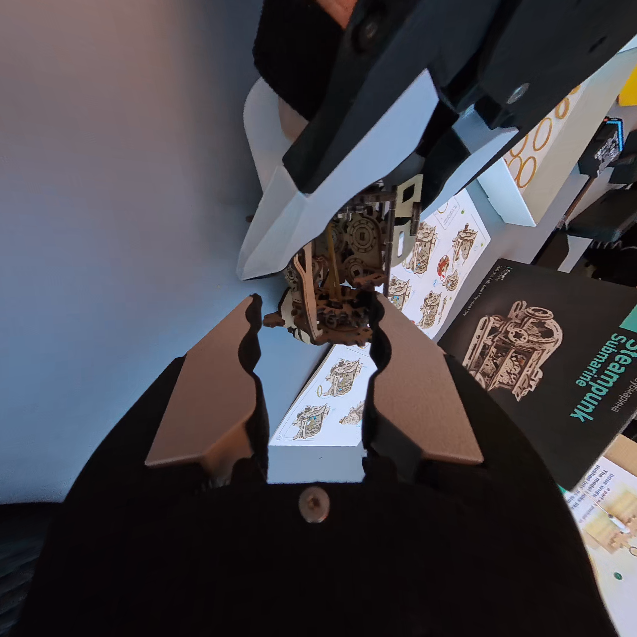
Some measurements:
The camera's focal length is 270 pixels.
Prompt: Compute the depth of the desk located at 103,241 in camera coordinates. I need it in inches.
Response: Roughly 5.2 inches from the viewpoint.

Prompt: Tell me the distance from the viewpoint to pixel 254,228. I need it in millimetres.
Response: Around 105 millimetres.

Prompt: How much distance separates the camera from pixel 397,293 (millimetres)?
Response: Approximately 254 millimetres.

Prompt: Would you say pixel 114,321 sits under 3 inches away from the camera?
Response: No.

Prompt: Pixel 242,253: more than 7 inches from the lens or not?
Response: No.

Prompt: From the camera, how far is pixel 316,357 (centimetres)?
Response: Estimated at 24.4 centimetres.

